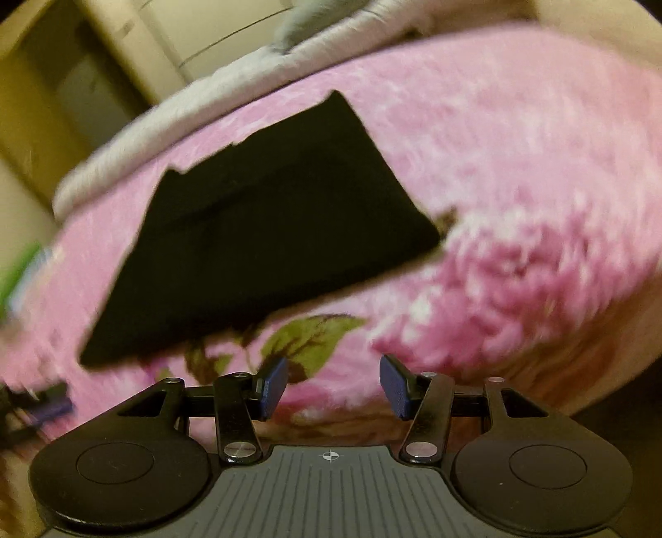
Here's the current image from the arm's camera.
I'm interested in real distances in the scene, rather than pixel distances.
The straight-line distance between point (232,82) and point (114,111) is 267.0 centimetres.
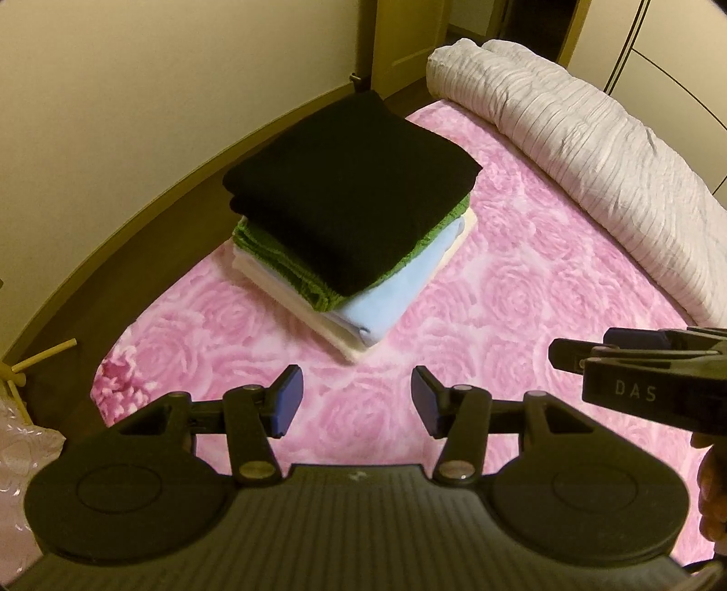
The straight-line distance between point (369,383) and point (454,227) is 25.4 centimetres.
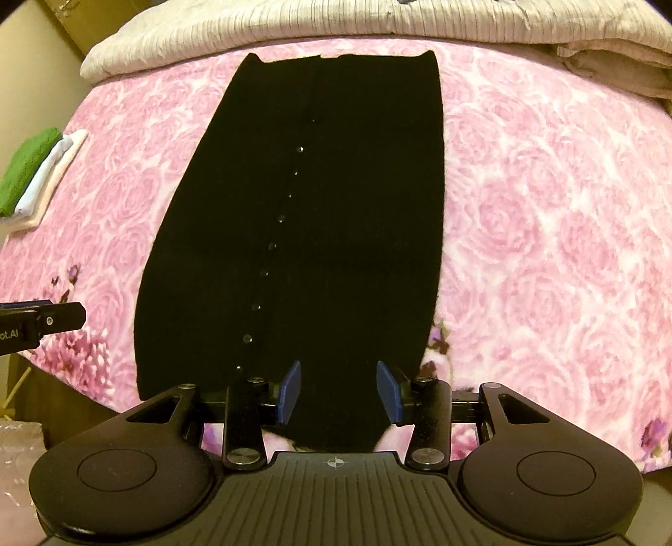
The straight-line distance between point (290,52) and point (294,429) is 66.9 centimetres.
